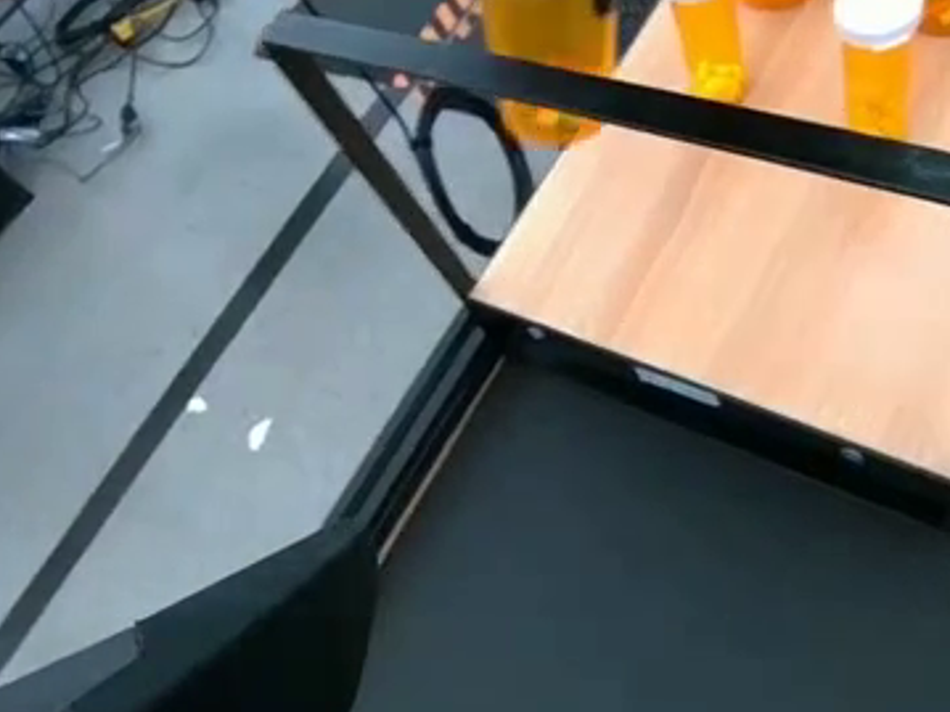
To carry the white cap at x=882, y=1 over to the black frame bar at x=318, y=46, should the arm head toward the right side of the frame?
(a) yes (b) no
b
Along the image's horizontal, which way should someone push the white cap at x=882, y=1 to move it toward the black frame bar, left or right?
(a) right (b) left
b
